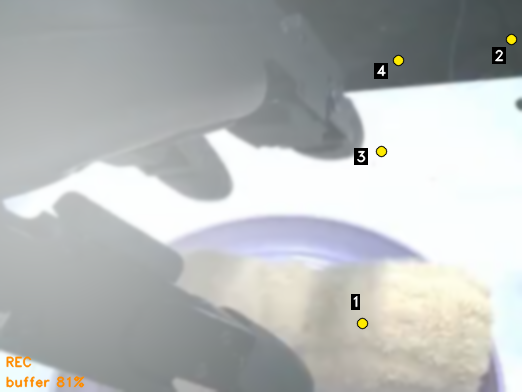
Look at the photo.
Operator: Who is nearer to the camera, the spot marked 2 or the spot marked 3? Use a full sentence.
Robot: Between the spot marked 2 and the spot marked 3, the lens is nearest to the spot marked 3.
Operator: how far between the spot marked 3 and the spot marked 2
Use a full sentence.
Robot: The actual distance between the spot marked 3 and the spot marked 2 is close to 493 millimeters.
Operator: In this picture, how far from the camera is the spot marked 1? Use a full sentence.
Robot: Looking through the camera, the spot marked 1 is about 177 millimeters away.
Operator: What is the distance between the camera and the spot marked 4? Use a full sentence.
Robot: From the lens, the spot marked 4 is about 760 millimeters away.
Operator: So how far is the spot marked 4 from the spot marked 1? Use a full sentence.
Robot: The distance of the spot marked 4 from the spot marked 1 is about 667 millimeters.
